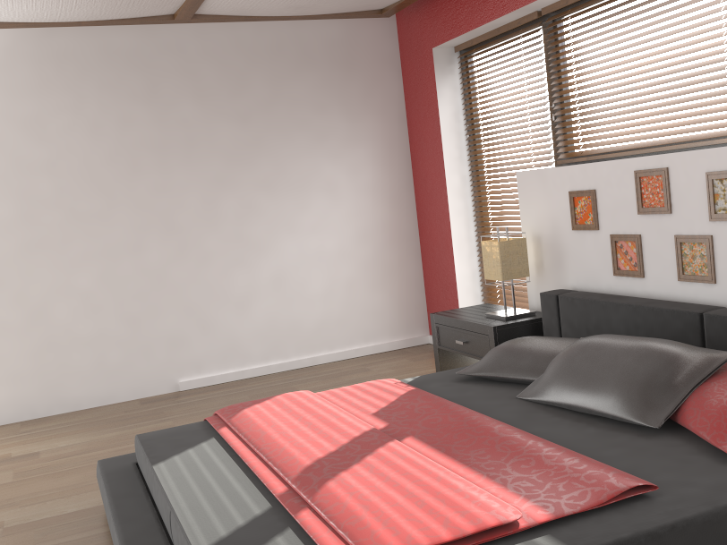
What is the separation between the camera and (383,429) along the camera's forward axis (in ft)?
9.33

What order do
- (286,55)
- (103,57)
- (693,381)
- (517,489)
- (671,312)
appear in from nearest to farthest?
(517,489), (693,381), (671,312), (103,57), (286,55)

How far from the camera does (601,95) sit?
4189mm

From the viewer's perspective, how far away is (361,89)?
5723mm

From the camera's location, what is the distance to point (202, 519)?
7.43ft

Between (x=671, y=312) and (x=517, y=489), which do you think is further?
(x=671, y=312)

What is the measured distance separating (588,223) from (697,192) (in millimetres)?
720

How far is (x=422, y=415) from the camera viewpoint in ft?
9.68

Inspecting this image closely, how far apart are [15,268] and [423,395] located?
2.98m

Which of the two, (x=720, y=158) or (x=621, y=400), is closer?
(x=621, y=400)

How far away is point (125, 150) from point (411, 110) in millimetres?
2050

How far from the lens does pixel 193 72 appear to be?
17.2 ft

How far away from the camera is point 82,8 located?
4.16 m

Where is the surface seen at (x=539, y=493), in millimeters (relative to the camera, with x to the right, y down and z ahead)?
(465, 585, 2131)

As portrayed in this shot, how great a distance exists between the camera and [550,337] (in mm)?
3490

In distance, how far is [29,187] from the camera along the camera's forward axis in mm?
4898

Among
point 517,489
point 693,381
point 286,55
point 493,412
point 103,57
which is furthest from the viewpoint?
point 286,55

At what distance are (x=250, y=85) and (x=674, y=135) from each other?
111 inches

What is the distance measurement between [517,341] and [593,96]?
1.54 m

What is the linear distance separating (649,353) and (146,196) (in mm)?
3499

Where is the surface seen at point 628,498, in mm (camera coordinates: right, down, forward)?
(694, 590, 2111)

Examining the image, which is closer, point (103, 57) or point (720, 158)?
point (720, 158)

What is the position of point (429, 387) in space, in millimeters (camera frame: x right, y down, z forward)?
(285, 500, 3464)
